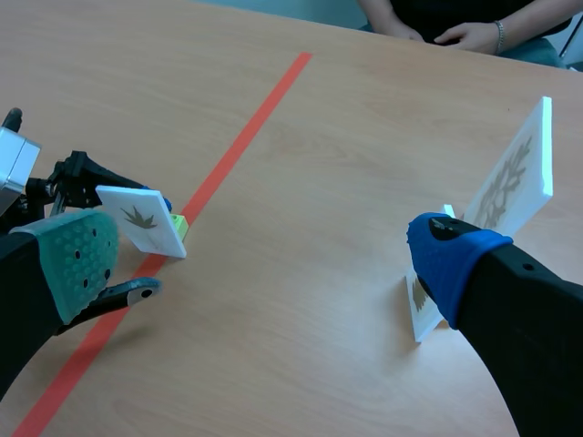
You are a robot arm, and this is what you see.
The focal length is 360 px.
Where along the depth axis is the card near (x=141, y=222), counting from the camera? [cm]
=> 32.1cm.
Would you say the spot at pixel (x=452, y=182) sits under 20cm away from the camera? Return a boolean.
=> false
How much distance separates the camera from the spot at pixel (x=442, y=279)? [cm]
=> Looks like 9.7cm.
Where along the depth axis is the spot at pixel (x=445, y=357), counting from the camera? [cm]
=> It's roughly 30.6cm from the lens.
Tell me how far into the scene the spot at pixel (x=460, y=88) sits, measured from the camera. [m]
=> Depth: 0.510m.
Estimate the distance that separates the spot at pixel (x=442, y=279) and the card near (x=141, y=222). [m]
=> Around 0.288m, point to point.
